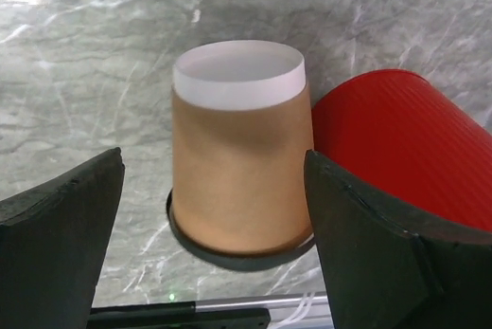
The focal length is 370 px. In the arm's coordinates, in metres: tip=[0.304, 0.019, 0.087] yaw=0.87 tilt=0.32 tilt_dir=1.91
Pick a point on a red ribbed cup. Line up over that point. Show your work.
Red ribbed cup: pixel (407, 153)
Where the gripper would land: (208, 144)
Gap right in the image: about 0.094 m
Gap up in the image: about -0.015 m
Image right, in the arm's axes = (cos(yaw), sin(yaw)) = (cos(0.87), sin(0.87)) = (0.645, 0.764)
Image up, in the arm's axes = (-sin(yaw), cos(yaw)) = (-0.764, 0.645)
Move = gap right * image right + gap up * image up = 0.094 * (0.645, 0.764) + (-0.015) * (-0.764, 0.645) = (0.072, 0.062) m
Target = tip + move = (0.304, 0.019) + (0.072, 0.062) = (0.376, 0.081) m
Length of the move = sqrt(0.072^2 + 0.062^2) = 0.095 m
Already lined up (within 0.02 m)? 0.095 >= 0.02, so no
